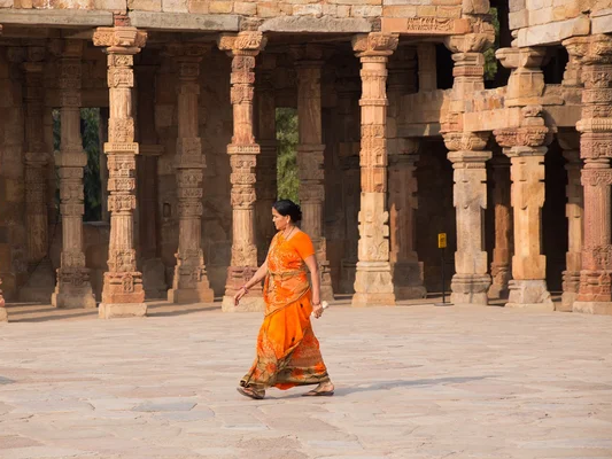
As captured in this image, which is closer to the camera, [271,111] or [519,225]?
[519,225]

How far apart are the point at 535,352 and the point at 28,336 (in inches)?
269

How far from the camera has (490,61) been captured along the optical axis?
4192 centimetres

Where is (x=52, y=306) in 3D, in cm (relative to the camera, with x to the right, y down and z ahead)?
(-422, 129, 2533)

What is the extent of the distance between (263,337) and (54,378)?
104 inches

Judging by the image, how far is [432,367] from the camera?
14.7 meters

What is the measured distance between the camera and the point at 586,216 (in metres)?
22.6

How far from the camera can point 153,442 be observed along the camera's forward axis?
10086 millimetres

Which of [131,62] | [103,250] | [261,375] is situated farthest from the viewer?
[103,250]

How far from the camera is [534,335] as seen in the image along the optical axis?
18335 millimetres

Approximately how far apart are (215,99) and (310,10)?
14.9 feet

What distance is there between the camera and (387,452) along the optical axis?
381 inches

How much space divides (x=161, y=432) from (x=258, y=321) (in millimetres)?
11219

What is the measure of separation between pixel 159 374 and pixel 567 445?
17.7ft

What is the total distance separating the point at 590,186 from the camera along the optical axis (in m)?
22.4

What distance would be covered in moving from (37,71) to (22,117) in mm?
874

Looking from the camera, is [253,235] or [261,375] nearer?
[261,375]

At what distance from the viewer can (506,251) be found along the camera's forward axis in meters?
28.2

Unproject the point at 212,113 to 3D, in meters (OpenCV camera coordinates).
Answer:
(-1.72, -2.15, 28.13)

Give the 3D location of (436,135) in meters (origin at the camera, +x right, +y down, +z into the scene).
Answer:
(2.26, -1.62, 26.35)

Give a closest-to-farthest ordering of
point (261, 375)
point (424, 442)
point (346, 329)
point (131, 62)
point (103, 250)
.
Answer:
point (424, 442) < point (261, 375) < point (346, 329) < point (131, 62) < point (103, 250)

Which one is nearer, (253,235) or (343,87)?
(253,235)

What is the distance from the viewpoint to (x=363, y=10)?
2440 cm
